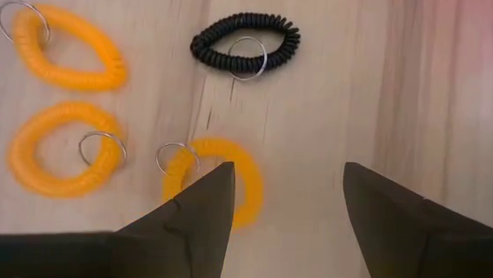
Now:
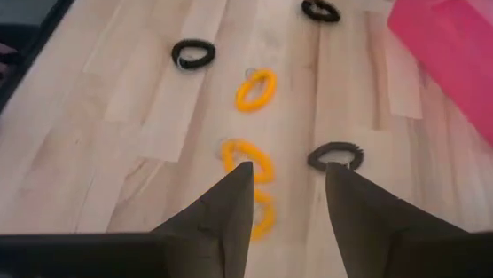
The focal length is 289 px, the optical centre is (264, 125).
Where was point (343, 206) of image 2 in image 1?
on the gripper
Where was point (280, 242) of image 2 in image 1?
[131, 196]
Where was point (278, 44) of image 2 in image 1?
out of view
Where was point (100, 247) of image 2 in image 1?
on the gripper
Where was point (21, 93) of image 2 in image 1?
out of view
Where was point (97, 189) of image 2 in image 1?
out of view
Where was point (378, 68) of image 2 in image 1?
out of view
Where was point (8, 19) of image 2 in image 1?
out of view
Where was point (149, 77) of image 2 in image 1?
out of view
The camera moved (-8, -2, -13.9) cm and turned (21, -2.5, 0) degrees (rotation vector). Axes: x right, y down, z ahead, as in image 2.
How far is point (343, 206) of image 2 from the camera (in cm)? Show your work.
Match in image 1: it moves with the camera, so can't triangulate
Depth ≈ 8.8 cm
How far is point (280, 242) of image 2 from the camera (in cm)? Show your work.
Match in image 1: (131, 196)
Lens distortion: small
Without the rotation = (131, 196) rotated by (-21, 2.5, 0) degrees = (124, 323)
Parallax in x = 124 − 280 = -156 px
Pixels from centre = 124 − 264 = -140 px
Depth = (focal length × move right − pixels from centre × move ahead) ÷ parallax = (289 × (-8) − (-140) × (-13.9)) ÷ (-156) = (-2312 − 1946) ÷ (-156) = -4258 ÷ (-156) = 27.3 cm
